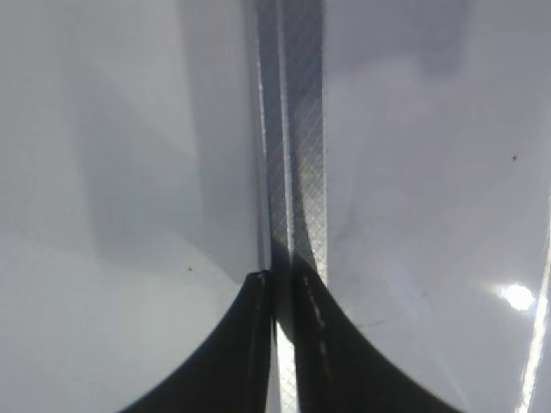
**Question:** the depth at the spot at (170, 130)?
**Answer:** About 10.0 cm from the camera.

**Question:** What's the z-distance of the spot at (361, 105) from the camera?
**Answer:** The depth is 10.0 cm.

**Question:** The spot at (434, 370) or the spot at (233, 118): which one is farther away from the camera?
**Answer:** Looks like the spot at (434, 370).

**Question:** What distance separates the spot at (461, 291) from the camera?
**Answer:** Estimated at 12.4 cm.

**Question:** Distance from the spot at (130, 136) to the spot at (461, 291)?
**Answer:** Close to 10.0 cm.

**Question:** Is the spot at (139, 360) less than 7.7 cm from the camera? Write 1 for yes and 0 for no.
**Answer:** 0

